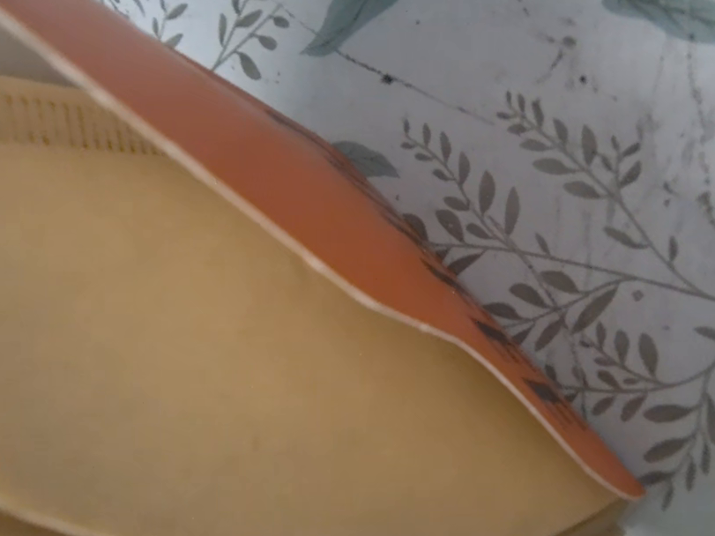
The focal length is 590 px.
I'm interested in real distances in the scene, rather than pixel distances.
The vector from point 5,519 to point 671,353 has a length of 10.2 cm.
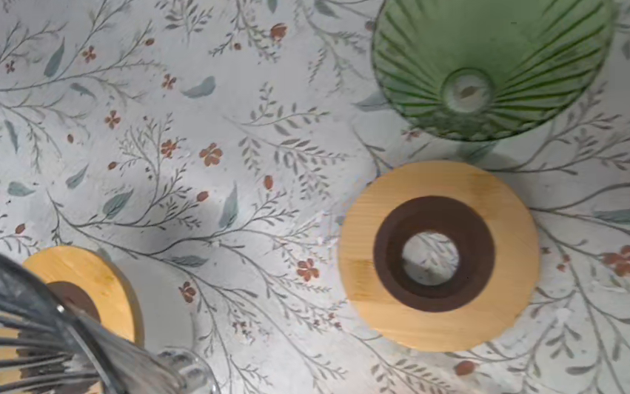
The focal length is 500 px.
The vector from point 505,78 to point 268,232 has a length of 15.9 cm.
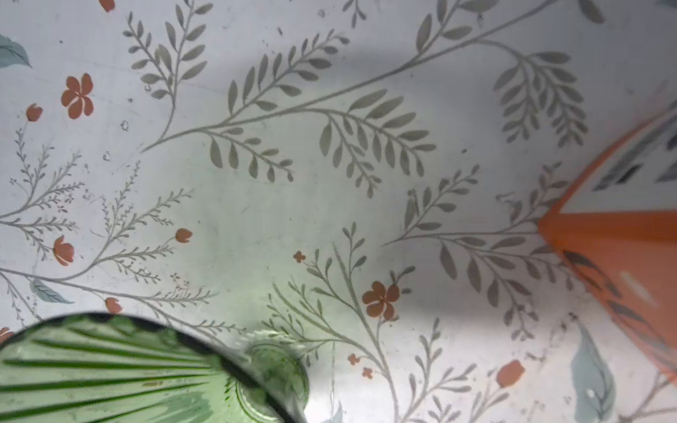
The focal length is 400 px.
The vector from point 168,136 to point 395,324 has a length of 10.8 cm.
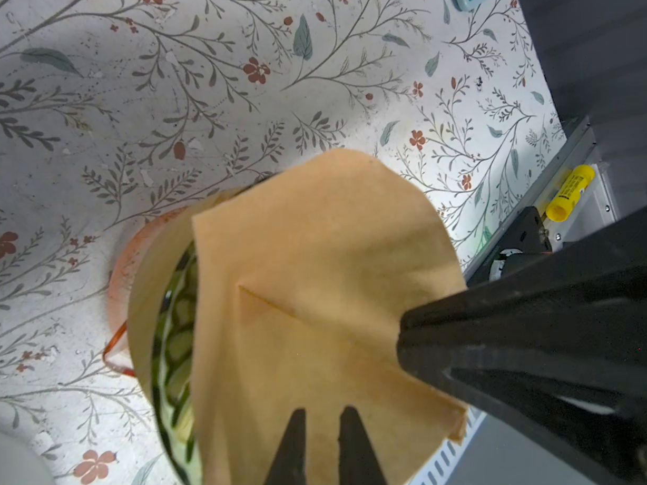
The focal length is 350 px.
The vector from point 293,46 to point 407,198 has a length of 20.5 cm.
